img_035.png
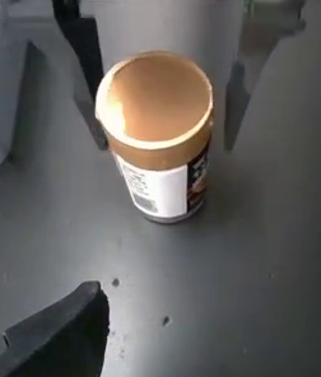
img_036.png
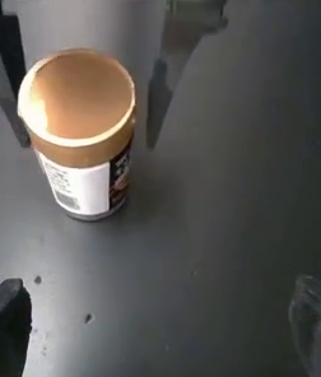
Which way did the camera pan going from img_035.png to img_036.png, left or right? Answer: right
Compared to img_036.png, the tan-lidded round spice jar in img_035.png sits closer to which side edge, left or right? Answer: right
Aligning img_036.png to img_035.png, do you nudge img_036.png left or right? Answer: right
